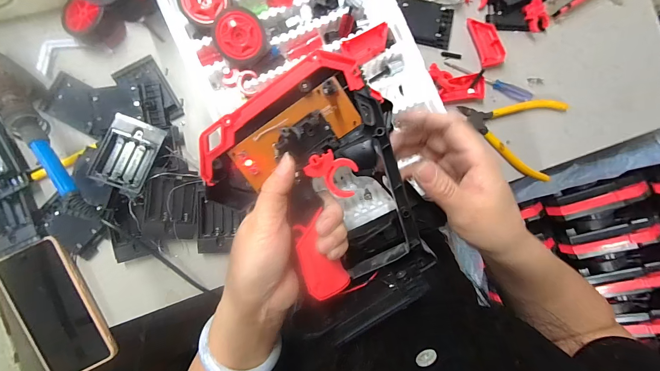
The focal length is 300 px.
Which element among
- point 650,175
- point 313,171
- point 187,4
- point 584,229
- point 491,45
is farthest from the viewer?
point 584,229

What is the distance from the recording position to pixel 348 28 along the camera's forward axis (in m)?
0.367

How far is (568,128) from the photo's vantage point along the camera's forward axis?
415 mm

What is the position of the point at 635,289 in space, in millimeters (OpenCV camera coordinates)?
(546, 186, 533)

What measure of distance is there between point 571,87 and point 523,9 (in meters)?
0.127

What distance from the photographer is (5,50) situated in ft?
1.161

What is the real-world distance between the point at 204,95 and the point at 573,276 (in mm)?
457

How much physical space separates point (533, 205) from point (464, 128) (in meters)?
0.453

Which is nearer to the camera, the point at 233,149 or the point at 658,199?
the point at 233,149

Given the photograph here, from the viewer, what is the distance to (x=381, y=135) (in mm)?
221

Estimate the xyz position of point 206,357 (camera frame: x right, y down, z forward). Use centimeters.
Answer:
(-10.2, 14.2, 24.6)

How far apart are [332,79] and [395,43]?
19.1 cm

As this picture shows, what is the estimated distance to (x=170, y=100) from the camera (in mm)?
368

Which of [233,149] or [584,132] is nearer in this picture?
[233,149]

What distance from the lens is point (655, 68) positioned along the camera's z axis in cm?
41.9

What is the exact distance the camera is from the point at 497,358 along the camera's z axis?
0.922 feet

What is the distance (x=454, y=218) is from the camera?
22.3cm

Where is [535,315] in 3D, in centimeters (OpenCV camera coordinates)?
(18.7, 11.9, 27.2)

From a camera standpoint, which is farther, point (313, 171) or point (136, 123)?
point (136, 123)

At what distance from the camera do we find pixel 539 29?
1.294 feet

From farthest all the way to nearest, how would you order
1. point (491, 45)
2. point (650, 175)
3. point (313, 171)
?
point (650, 175)
point (491, 45)
point (313, 171)

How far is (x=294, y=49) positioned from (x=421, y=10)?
0.565 ft

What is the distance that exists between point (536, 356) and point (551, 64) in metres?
0.372
